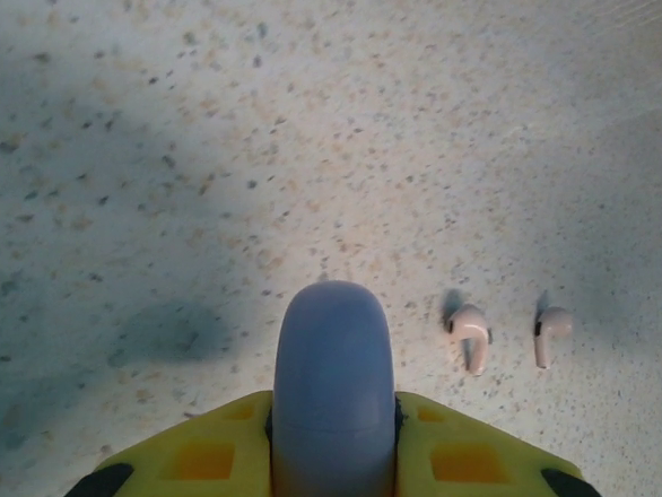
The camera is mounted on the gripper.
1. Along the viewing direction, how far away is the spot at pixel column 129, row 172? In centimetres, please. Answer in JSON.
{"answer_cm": 11.3}
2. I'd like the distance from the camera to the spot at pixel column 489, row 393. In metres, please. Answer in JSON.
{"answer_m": 0.201}
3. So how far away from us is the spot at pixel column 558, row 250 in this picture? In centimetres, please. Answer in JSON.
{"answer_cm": 26.1}
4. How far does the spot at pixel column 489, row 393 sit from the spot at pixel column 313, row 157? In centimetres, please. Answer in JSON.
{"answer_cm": 13.5}
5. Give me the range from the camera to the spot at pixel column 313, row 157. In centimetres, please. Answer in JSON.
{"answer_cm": 15.2}
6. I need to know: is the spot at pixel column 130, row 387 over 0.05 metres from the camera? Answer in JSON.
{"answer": true}
